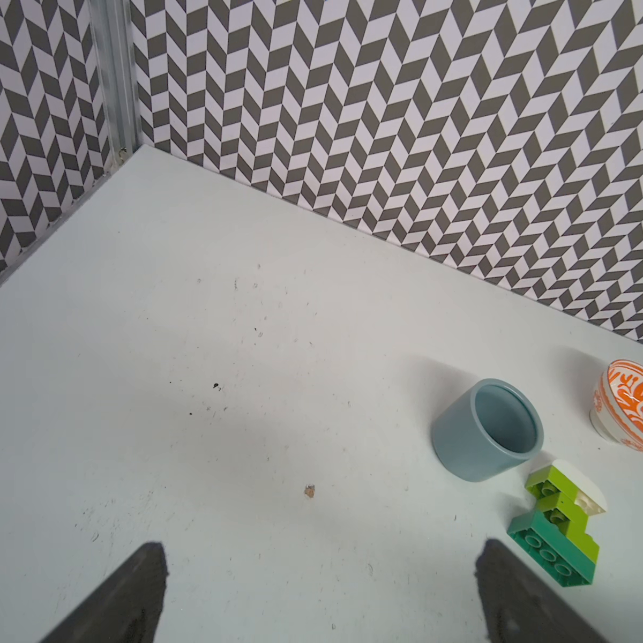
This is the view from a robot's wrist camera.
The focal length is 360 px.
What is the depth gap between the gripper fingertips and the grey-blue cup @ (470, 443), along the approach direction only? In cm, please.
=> Something like 19.4 cm.
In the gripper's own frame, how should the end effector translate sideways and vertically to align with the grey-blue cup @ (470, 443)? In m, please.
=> Move the gripper 0.152 m to the right and 0.135 m down.
